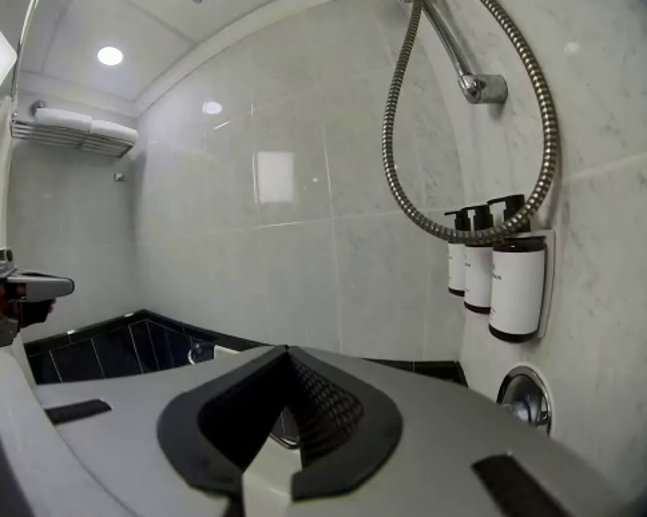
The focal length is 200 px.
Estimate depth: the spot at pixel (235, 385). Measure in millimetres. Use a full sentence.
Seen from the camera, the spot at pixel (235, 385) lies at a depth of 68 mm.

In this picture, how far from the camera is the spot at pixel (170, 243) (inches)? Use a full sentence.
The estimated depth of the spot at pixel (170, 243) from the camera is 29.2 in.

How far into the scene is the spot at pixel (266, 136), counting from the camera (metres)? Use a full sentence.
The range from the camera to the spot at pixel (266, 136) is 0.548 m.

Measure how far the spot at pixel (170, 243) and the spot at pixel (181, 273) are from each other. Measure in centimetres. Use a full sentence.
The direct distance between the spot at pixel (170, 243) and the spot at pixel (181, 273) works out to 14.8 cm.

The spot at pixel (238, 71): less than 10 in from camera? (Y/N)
N

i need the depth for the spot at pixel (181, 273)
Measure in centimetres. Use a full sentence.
Measured from the camera, the spot at pixel (181, 273) is 74.1 cm away.

